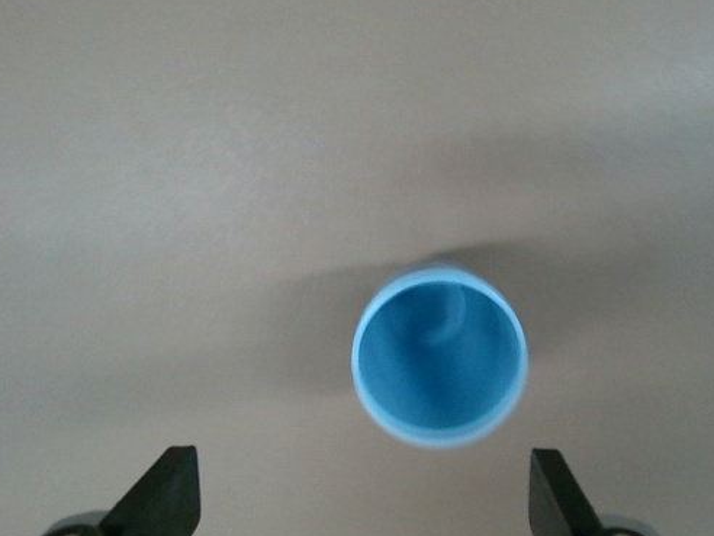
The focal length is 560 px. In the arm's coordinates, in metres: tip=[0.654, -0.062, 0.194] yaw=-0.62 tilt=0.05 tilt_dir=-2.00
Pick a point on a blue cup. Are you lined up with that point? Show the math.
Blue cup: at (438, 343)
Going straight down, the gripper lands at: (374, 384)
Offset right in the picture ≈ 0.036 m
Offset up in the picture ≈ -0.007 m (measured in the arm's xy plane; from this camera angle, the point appears above the landing spot)
Picture right, in the arm's axes = (cos(yaw), sin(yaw)) = (cos(-0.62), sin(-0.62)) = (0.814, -0.581)
Picture up, in the arm's axes = (-sin(yaw), cos(yaw)) = (0.581, 0.814)
Move = offset right × picture right + offset up × picture up = 0.036 × (0.814, -0.581) + (-0.007) × (0.581, 0.814) = (0.025, -0.027) m
Target = tip + move = (0.654, -0.062) + (0.025, -0.027) = (0.679, -0.089) m
Distance to move = √(0.025² + (-0.027)²) = 0.037 m
Lined up (within 0.02 m)? 0.037 ≥ 0.02, so no
